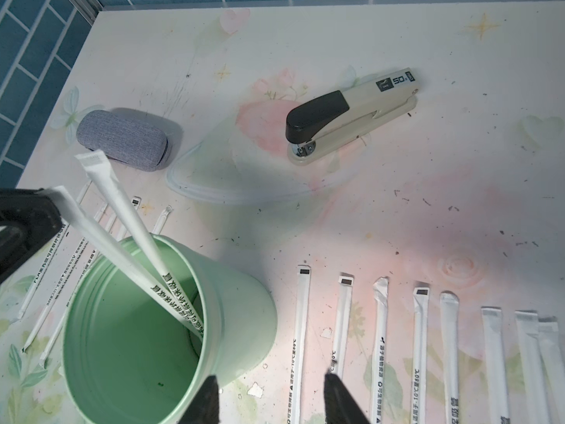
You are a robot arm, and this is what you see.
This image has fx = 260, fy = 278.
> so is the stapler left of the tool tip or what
no
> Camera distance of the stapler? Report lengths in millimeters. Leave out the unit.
277
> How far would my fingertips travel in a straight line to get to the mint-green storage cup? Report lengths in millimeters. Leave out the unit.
157
